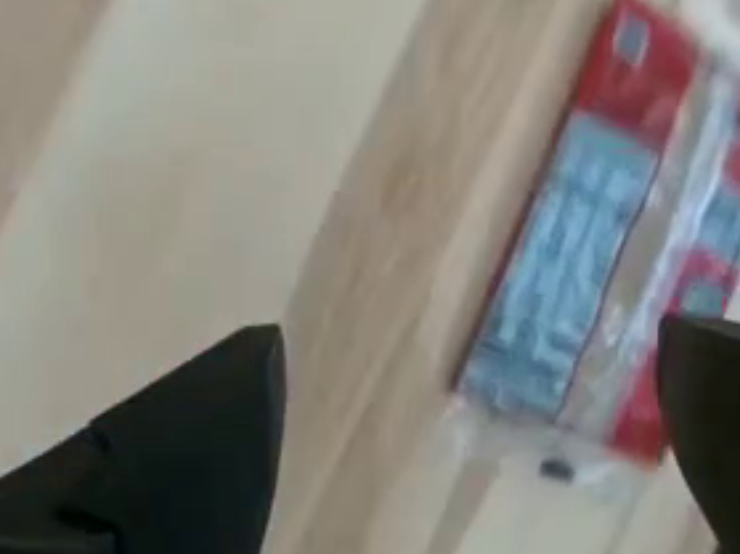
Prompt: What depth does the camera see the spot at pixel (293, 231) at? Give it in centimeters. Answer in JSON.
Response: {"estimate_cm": 27.3}

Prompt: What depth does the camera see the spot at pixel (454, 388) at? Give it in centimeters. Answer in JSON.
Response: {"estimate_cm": 31.3}

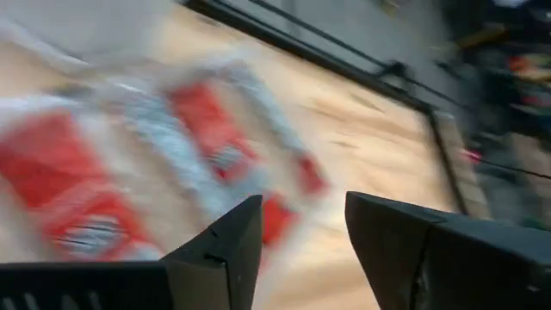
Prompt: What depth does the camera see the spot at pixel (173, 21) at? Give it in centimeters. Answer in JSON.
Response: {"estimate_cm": 32.7}

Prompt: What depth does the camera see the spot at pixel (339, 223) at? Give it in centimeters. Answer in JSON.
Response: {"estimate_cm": 37.6}

